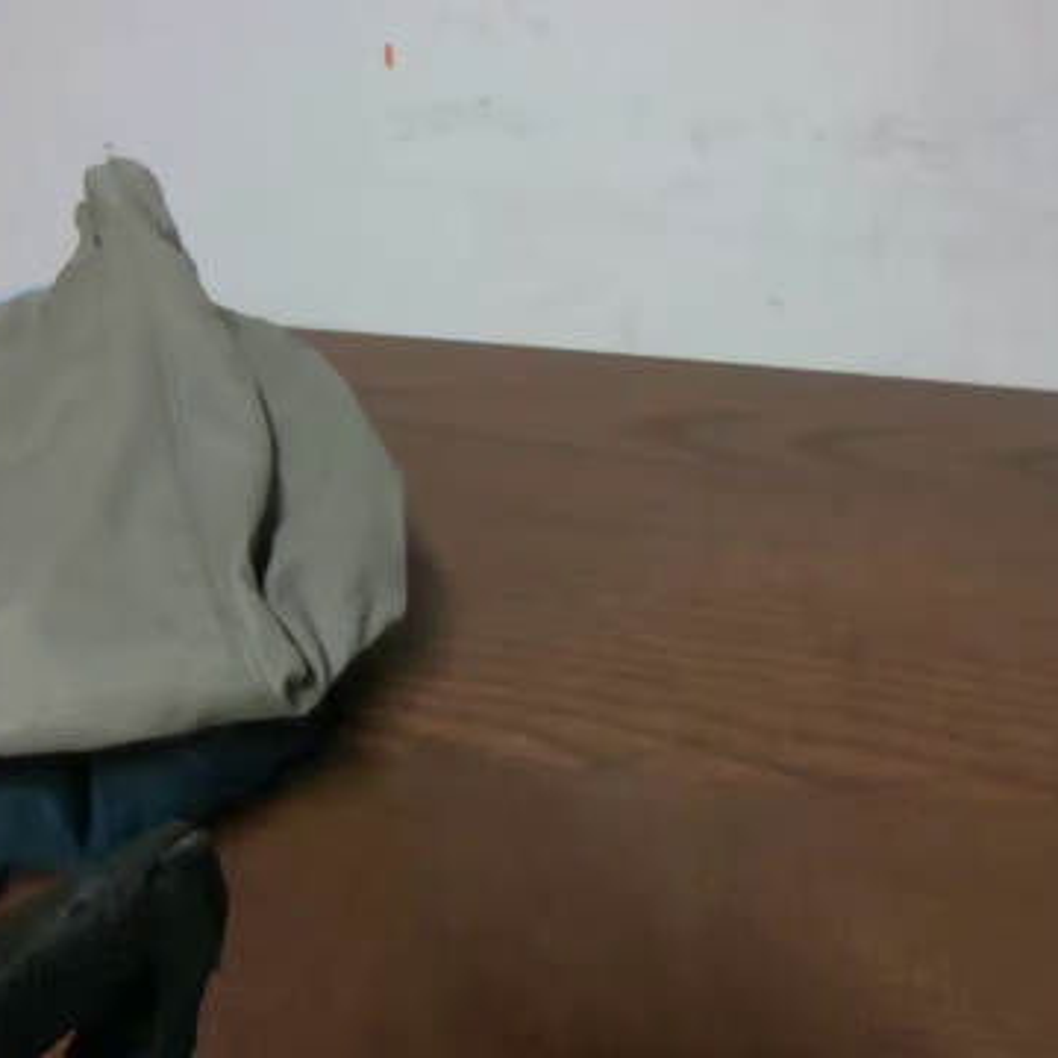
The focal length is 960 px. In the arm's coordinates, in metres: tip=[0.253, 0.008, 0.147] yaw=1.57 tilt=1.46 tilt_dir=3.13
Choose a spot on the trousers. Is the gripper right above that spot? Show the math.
Trousers: pixel (7, 559)
Spot straight below the gripper: below the picture
Gap right in the picture ≈ -0.182 m
Gap up in the picture ≈ 0.161 m
Picture right, in the arm's axes = (cos(yaw), sin(yaw)) = (cos(1.57), sin(1.57)) = (0.001, 1.000)
Picture up, in the arm's axes = (-sin(yaw), cos(yaw)) = (-1.000, 0.001)
Move = gap right × picture right + gap up × picture up = -0.182 × (0.001, 1.000) + 0.161 × (-1.000, 0.001) = (-0.161, -0.182) m
Goal = tip + move = (0.253, 0.008) + (-0.161, -0.182) = (0.092, -0.174) m
Length of the move = √((-0.161)² + (-0.182)²) = 0.243 m
Lined up (within 0.02 m)? 0.243 ≥ 0.02, so no
